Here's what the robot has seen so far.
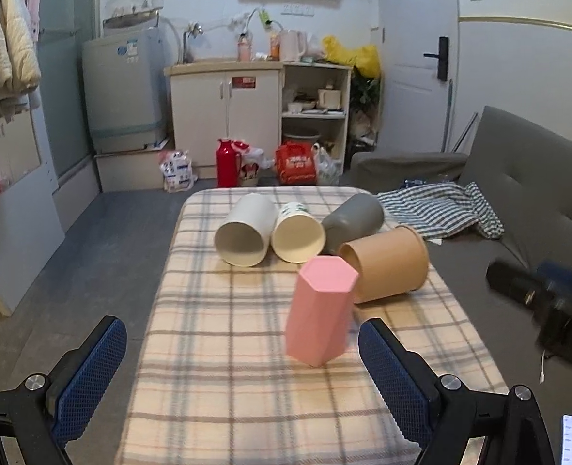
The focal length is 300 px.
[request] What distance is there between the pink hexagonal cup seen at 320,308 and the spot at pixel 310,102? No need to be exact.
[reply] ~2070 mm
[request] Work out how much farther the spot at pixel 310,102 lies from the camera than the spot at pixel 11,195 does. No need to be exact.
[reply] ~1209 mm
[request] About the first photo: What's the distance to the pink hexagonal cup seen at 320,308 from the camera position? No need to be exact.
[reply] ~243 mm
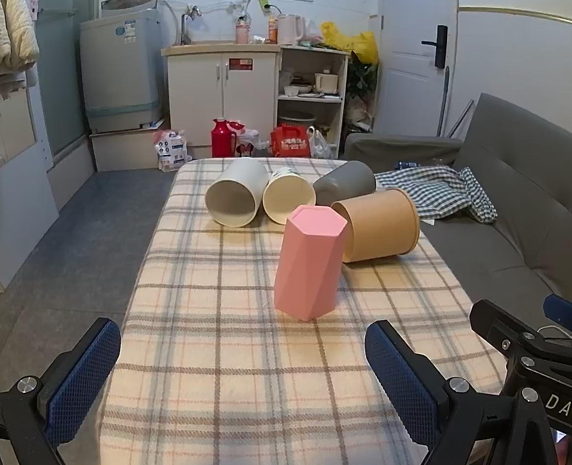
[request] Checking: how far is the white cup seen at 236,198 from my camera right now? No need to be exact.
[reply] ~410 mm
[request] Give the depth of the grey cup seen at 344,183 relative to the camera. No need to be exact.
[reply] ~406 mm
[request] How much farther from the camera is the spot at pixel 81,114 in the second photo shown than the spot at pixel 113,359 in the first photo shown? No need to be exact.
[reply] 1412 mm
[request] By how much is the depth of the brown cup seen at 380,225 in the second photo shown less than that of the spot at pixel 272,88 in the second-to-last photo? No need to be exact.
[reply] 1424 mm
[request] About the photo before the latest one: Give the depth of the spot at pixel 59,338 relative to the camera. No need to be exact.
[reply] ~767 mm
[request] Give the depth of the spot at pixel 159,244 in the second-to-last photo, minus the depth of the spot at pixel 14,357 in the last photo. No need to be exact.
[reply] 740 mm
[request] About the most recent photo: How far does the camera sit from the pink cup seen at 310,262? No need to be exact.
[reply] ~249 mm
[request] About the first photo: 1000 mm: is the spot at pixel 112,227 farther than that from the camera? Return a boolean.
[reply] true
